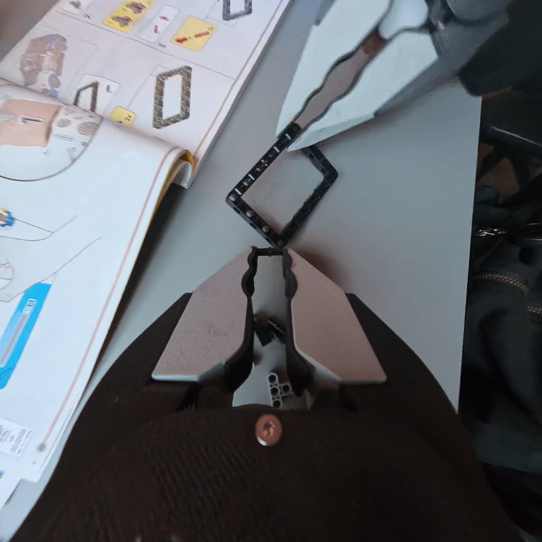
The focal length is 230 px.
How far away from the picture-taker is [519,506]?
170 mm

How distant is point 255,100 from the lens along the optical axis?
219mm

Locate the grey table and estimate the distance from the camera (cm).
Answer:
(381,264), 19.1 cm

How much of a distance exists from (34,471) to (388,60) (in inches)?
12.96

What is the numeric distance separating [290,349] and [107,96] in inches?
10.29

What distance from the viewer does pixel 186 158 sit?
174mm

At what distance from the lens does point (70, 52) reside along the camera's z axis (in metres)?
0.204

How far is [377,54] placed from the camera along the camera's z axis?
0.453 feet

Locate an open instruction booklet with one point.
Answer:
(88, 176)

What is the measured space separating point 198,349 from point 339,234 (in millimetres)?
157

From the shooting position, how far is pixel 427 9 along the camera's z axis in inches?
5.13

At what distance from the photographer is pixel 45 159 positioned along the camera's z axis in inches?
5.80

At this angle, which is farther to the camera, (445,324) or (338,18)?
(445,324)

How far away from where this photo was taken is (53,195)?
148 millimetres

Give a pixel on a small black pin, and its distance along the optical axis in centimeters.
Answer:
(269, 249), 14.4 centimeters

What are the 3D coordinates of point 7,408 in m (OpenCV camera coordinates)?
(-0.165, 0.086, 0.142)

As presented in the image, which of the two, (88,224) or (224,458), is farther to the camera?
(88,224)

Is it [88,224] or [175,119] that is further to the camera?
[175,119]

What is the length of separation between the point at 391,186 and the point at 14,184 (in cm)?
28.4

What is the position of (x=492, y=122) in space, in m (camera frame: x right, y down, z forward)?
(0.296, -0.199, 0.304)
